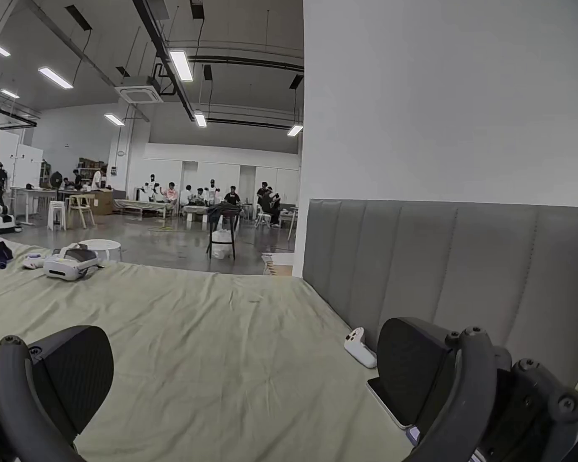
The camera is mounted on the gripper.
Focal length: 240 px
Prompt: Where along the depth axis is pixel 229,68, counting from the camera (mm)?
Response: Close to 6015 millimeters.

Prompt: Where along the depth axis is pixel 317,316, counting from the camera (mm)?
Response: Close to 743 millimeters.

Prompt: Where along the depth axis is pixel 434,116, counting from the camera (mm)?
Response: Close to 433 millimeters.

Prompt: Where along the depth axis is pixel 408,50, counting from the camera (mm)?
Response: Close to 472 millimeters.

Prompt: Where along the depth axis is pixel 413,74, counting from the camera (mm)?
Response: Close to 477 millimeters.

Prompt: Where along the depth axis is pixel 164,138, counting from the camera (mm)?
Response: Close to 6439 millimeters.

